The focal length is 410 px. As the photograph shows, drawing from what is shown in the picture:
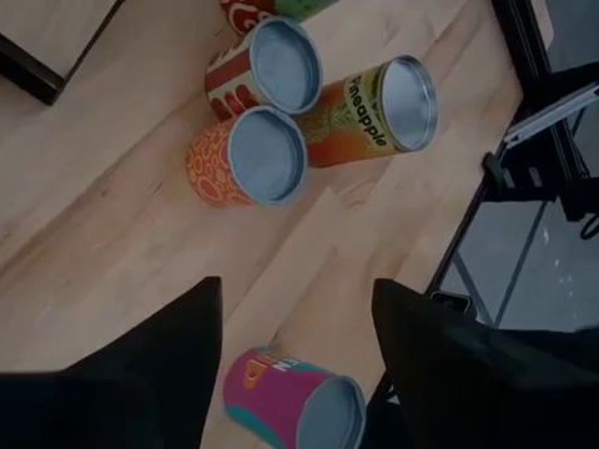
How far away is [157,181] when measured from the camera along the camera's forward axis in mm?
268

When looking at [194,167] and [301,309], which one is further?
[301,309]

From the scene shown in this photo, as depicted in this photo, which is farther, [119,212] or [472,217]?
[472,217]

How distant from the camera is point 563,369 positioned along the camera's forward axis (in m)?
0.064

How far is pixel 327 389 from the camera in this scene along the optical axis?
262mm

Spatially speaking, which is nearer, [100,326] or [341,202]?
[100,326]

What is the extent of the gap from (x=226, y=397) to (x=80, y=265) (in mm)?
147

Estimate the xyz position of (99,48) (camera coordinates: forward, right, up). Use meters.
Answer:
(0.242, -0.125, 0.110)

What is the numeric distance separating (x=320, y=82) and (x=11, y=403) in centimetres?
28.6

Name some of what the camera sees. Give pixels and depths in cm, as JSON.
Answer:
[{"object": "cans", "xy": [260, 155], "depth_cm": 26.5}]

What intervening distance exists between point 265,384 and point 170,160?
0.168m

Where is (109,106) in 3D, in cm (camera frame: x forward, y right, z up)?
(24.6, -12.0, 7.5)

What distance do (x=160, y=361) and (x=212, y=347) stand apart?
30 millimetres

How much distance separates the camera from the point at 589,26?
368.6 cm

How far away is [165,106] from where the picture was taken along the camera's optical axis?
27.1 cm

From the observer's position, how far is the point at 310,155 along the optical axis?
34.4 centimetres

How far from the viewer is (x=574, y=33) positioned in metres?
3.457

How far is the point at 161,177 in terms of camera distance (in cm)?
27.0
